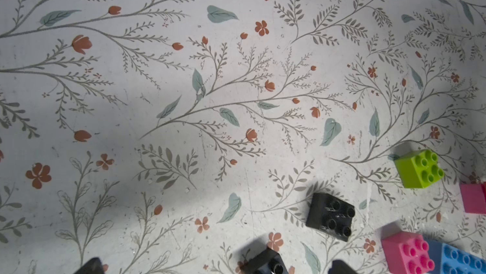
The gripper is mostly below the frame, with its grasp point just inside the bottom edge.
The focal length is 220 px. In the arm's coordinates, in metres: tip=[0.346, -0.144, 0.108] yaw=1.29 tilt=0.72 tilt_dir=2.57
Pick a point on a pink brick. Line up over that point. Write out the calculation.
Pink brick: at (405, 246)
Going straight down, the gripper lands at: (196, 236)
Gap right in the picture ≈ 0.200 m
Gap up in the picture ≈ -0.015 m
Picture right, in the arm's axes = (cos(yaw), sin(yaw)) = (cos(1.29), sin(1.29)) = (0.277, 0.961)
Picture up, in the arm's axes = (-sin(yaw), cos(yaw)) = (-0.961, 0.277)
Move = gap right × picture right + gap up × picture up = 0.200 × (0.277, 0.961) + (-0.015) × (-0.961, 0.277) = (0.070, 0.188) m
New position = tip + move = (0.346, -0.144) + (0.070, 0.188) = (0.416, 0.044) m
Distance to move = √(0.070² + 0.188²) = 0.201 m
Lined up before moving (within 0.02 m)? 0.201 ≥ 0.02, so no
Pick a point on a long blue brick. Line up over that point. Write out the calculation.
Long blue brick: at (459, 266)
Going straight down, the gripper lands at: (196, 236)
Gap right in the picture ≈ 0.268 m
Gap up in the picture ≈ -0.037 m
Picture right, in the arm's axes = (cos(yaw), sin(yaw)) = (cos(1.29), sin(1.29)) = (0.277, 0.961)
Picture up, in the arm's axes = (-sin(yaw), cos(yaw)) = (-0.961, 0.277)
Move = gap right × picture right + gap up × picture up = 0.268 × (0.277, 0.961) + (-0.037) × (-0.961, 0.277) = (0.110, 0.247) m
New position = tip + move = (0.346, -0.144) + (0.110, 0.247) = (0.456, 0.103) m
Distance to move = √(0.110² + 0.247²) = 0.270 m
Lined up before moving (within 0.02 m)? 0.270 ≥ 0.02, so no
